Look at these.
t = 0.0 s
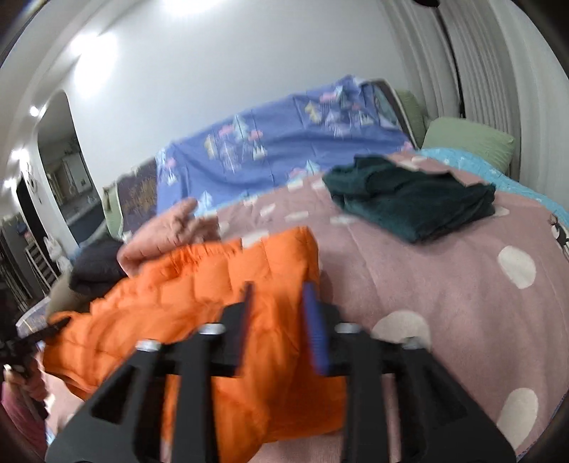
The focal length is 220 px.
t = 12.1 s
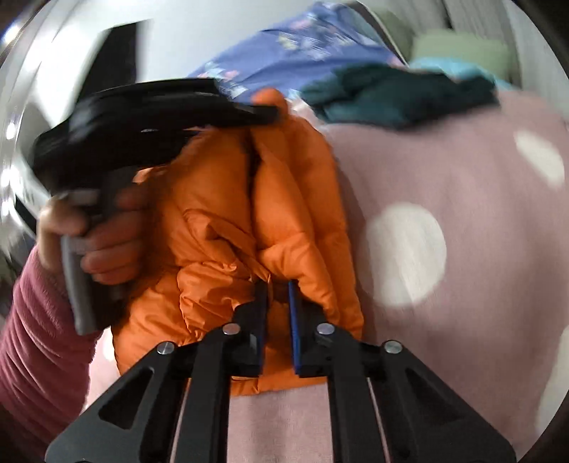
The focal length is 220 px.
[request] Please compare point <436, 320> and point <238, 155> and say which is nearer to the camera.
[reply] Going with point <436, 320>.
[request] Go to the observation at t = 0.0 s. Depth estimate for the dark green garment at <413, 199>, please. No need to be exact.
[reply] Roughly 12 inches.
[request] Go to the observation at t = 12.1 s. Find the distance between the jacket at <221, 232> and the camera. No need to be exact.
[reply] The depth is 4 inches.
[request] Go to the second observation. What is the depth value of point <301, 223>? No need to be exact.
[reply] Point <301, 223> sits about 4 inches away.
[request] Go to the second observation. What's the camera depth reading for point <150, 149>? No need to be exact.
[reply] It's 4 inches away.
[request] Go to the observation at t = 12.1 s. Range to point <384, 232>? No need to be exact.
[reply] Roughly 5 inches.
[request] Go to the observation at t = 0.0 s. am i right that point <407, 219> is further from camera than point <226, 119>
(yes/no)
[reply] no
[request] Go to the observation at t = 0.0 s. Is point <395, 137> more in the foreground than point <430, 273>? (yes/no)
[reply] no
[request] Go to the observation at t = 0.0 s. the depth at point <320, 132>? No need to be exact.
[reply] Its depth is about 40 inches.
